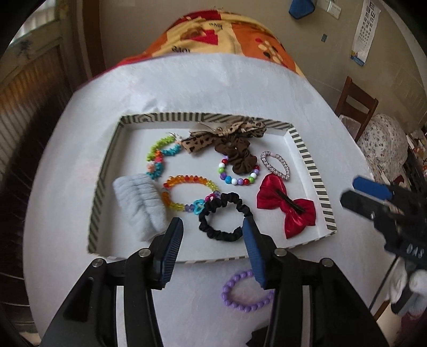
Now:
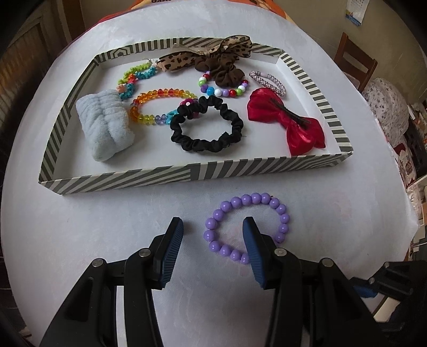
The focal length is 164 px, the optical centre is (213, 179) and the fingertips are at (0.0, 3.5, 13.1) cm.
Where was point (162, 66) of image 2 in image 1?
[187, 148]
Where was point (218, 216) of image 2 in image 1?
[231, 284]
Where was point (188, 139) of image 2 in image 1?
[212, 230]
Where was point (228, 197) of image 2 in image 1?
[238, 271]
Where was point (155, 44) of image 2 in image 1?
[178, 116]
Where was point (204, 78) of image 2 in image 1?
[223, 165]
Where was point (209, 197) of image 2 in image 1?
[225, 272]
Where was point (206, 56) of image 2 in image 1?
[225, 137]
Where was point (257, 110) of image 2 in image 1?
[265, 200]
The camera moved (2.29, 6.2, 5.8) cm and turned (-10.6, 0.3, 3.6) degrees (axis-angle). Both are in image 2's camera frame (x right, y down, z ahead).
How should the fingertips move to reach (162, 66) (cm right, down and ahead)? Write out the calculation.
In image 1: (187, 148)
Lens distortion: too large to triangulate
Estimated depth ~ 17.4 cm
Right of the camera ~ -6.8 cm
Down from the camera ~ -15.0 cm
Offset = (right, down, depth) - fingertips = (-6.8, -15.0, 17.4) - (0.0, 3.5, 13.1) = (-6.8, -18.5, 4.3) cm
Would closing now pinch that exact spot? no
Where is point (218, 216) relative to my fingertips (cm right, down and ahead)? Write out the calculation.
In image 1: (231, 284)
Lens distortion: too large to triangulate
Estimated depth ~ 12.7 cm
Right of the camera = (x - centre x) * depth / focal length = (218 - 213) * 12.7 / 164 = 0.4 cm
Down from the camera = (y - centre y) * depth / focal length = (216 - 179) * 12.7 / 164 = 2.9 cm
Offset = (right, down, depth) - fingertips = (0.4, 2.9, 12.7) - (0.0, 3.5, 13.1) = (0.4, -0.6, -0.4) cm
Would closing now pinch that exact spot? yes
